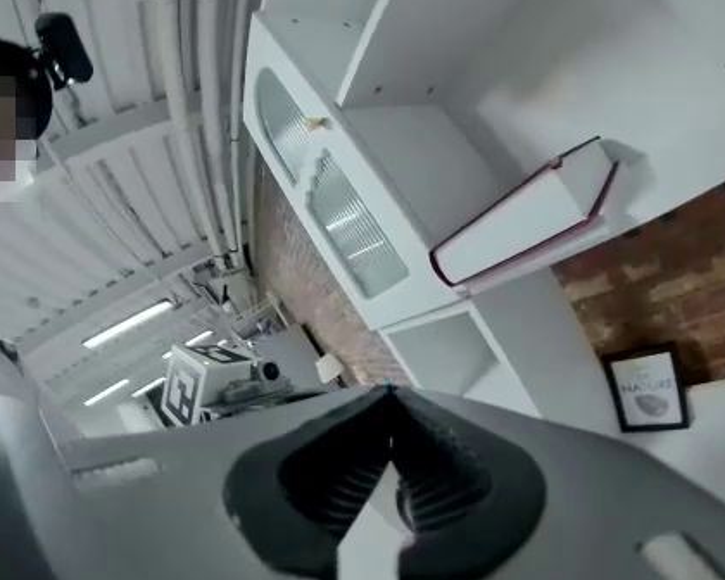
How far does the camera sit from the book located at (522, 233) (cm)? 19.2 cm
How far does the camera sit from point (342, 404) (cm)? 10.1 cm
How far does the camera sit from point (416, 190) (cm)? 33.3 cm
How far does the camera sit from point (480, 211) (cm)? 37.2 cm
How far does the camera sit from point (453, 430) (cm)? 7.6 cm
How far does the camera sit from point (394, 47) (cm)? 25.2 cm
